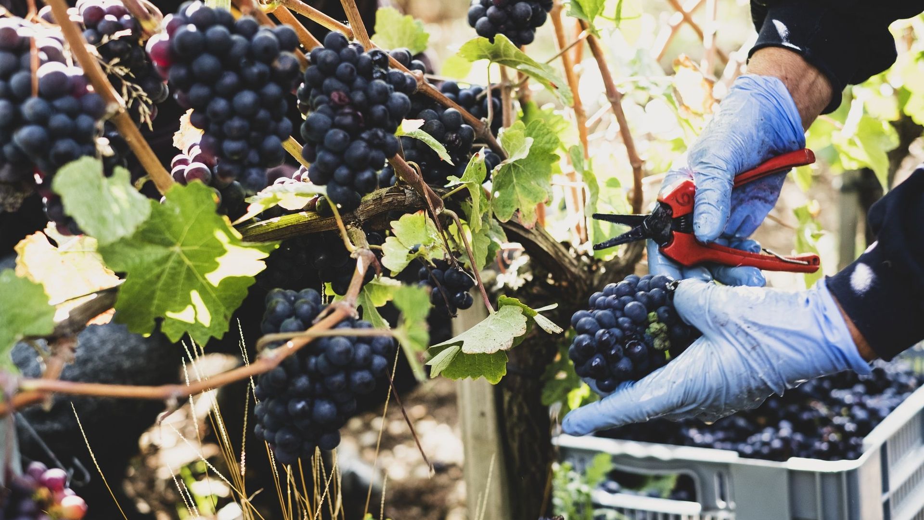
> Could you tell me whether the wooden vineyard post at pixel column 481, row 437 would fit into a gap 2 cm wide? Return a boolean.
False
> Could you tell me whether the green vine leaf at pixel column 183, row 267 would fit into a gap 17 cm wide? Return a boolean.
True
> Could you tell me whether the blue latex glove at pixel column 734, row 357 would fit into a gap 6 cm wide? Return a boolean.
False
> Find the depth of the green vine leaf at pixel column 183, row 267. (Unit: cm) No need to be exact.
The range from the camera to the green vine leaf at pixel column 183, row 267 is 66 cm.
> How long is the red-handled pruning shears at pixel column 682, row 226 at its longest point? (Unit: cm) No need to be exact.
The real-world length of the red-handled pruning shears at pixel column 682, row 226 comes to approximately 21 cm.
